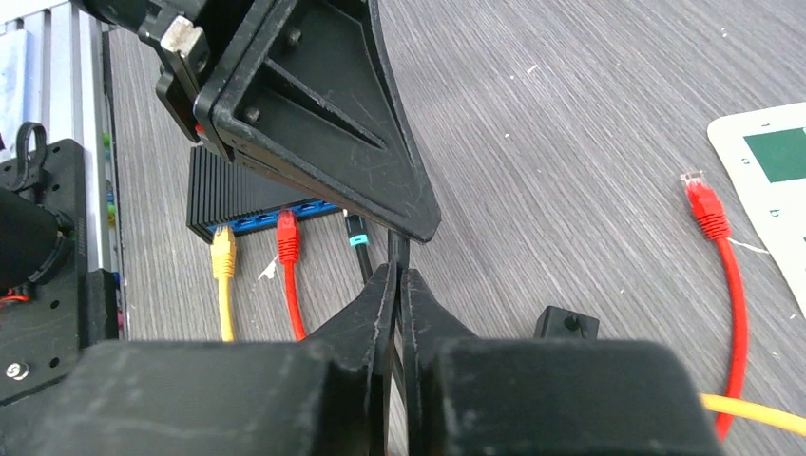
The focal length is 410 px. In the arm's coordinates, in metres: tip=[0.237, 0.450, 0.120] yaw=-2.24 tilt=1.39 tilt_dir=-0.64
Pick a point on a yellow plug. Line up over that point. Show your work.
Yellow plug: pixel (222, 256)
Going straight down, the gripper lands at: (420, 343)
Error right in the picture ≈ -0.123 m
Error up in the picture ≈ 0.052 m
Picture right, in the arm's axes = (cos(yaw), sin(yaw)) = (cos(-2.24), sin(-2.24)) = (-0.620, -0.784)
Picture up, in the arm's axes = (-sin(yaw), cos(yaw)) = (0.784, -0.620)
Move = error right × picture right + error up × picture up = -0.123 × (-0.620, -0.784) + 0.052 × (0.784, -0.620) = (0.117, 0.064) m
New position = tip + move = (0.237, 0.450) + (0.117, 0.064) = (0.354, 0.514) m
Distance to move = √(0.117² + 0.064²) = 0.133 m
Lined up to begin with (within 0.02 m)? 0.133 ≥ 0.02, so no
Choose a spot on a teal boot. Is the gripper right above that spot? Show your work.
Teal boot: pixel (358, 241)
Going straight down, the gripper lands at: (420, 343)
Error right in the picture ≈ -0.035 m
Error up in the picture ≈ 0.058 m
Picture right, in the arm's axes = (cos(yaw), sin(yaw)) = (cos(-2.24), sin(-2.24)) = (-0.620, -0.784)
Picture up, in the arm's axes = (-sin(yaw), cos(yaw)) = (0.784, -0.620)
Move = error right × picture right + error up × picture up = -0.035 × (-0.620, -0.784) + 0.058 × (0.784, -0.620) = (0.067, -0.009) m
New position = tip + move = (0.237, 0.450) + (0.067, -0.009) = (0.304, 0.441) m
Distance to move = √(0.067² + (-0.009)²) = 0.068 m
Lined up (within 0.02 m)? 0.068 ≥ 0.02, so no
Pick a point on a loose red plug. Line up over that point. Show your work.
Loose red plug: pixel (703, 204)
Going straight down, the gripper lands at: (420, 343)
Error right in the picture ≈ 0.169 m
Error up in the picture ≈ 0.071 m
Picture right, in the arm's axes = (cos(yaw), sin(yaw)) = (cos(-2.24), sin(-2.24)) = (-0.620, -0.784)
Picture up, in the arm's axes = (-sin(yaw), cos(yaw)) = (0.784, -0.620)
Move = error right × picture right + error up × picture up = 0.169 × (-0.620, -0.784) + 0.071 × (0.784, -0.620) = (-0.049, -0.177) m
New position = tip + move = (0.237, 0.450) + (-0.049, -0.177) = (0.188, 0.273) m
Distance to move = √((-0.049)² + (-0.177)²) = 0.184 m
Lined up to begin with (within 0.02 m)? 0.184 ≥ 0.02, so no
